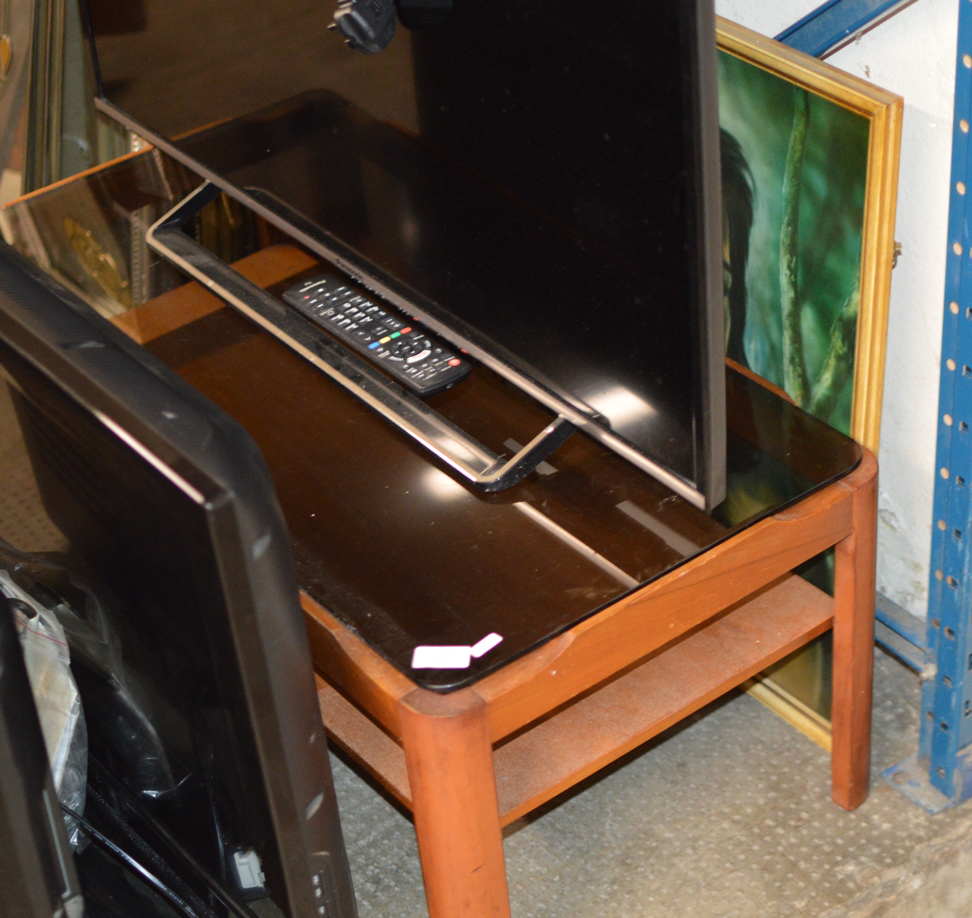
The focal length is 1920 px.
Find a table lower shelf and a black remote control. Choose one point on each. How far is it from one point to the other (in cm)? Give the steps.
Table lower shelf: pixel (609, 702), depth ≈ 178.8 cm
Black remote control: pixel (379, 334), depth ≈ 193.4 cm
Difference across the image ≈ 41.7 cm
Depth difference = 193.4 - 178.8 = 14.6 cm
Total distance = sqrt(difference across the image^2 + depth difference^2) = sqrt(41.7^2 + 14.6^2) = 44.2 cm
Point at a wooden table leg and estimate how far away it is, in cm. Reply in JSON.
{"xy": [854, 643], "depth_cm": 186.6}
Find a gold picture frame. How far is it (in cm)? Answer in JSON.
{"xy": [874, 297], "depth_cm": 179.8}
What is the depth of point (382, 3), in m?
1.716
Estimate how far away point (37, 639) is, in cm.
151.9
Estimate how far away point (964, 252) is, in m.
1.705
